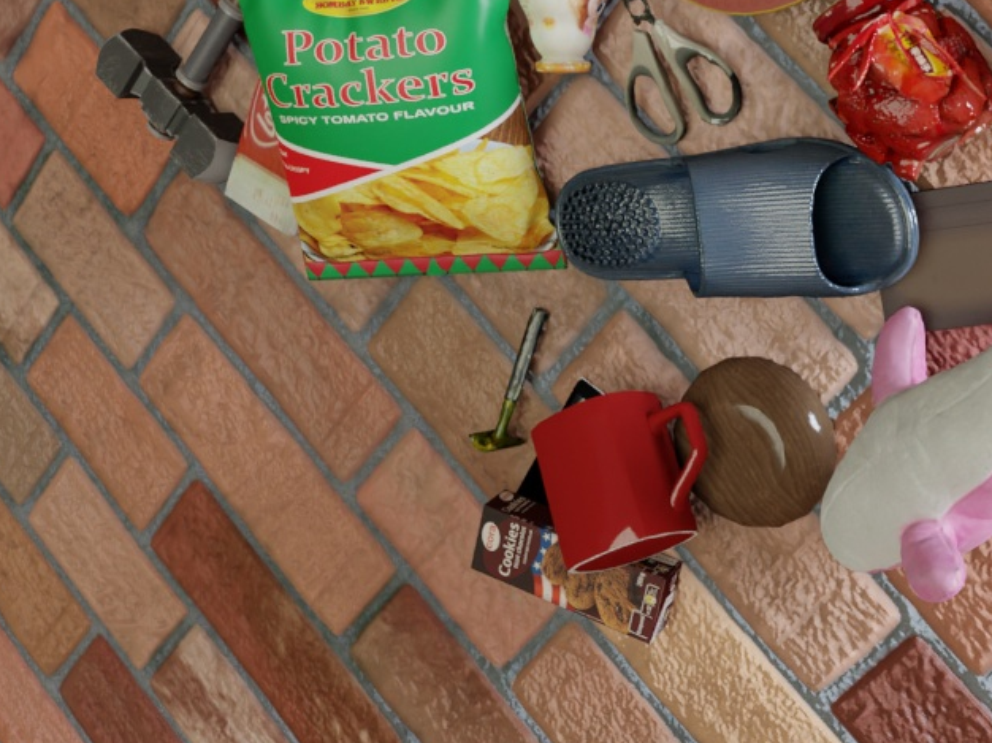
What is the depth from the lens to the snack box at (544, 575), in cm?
101.4
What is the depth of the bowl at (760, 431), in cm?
95.5
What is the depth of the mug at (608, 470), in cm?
94.9
